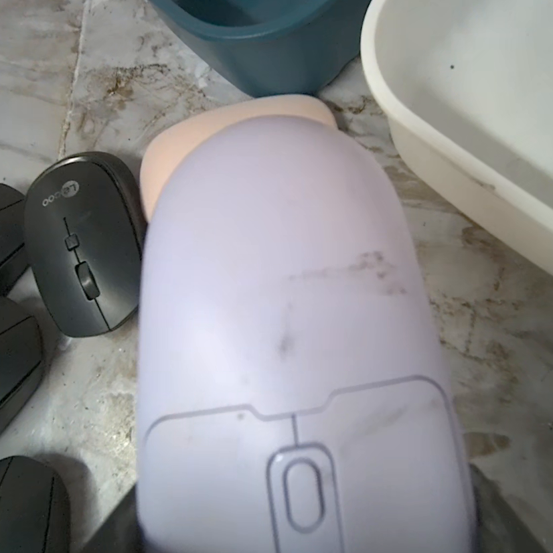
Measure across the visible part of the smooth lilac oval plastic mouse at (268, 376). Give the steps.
Actual size ~ 5.1 cm
Edges: (138, 378), (448, 374)
Size in pixels = sqrt((448 - 138)**2 + (378 - 374)**2) = 310 px
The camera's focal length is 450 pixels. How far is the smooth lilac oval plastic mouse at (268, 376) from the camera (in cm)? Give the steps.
Distance from the camera = focal length * actual size / size in pixels = 450 * 5.1 / 310 = 7.4 cm
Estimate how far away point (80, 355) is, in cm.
23.1
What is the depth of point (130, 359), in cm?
22.5
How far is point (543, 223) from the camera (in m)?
0.142
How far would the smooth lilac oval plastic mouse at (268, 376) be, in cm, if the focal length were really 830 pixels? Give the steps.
Distance from the camera = focal length * actual size / size in pixels = 830 * 5.1 / 310 = 13.7 cm
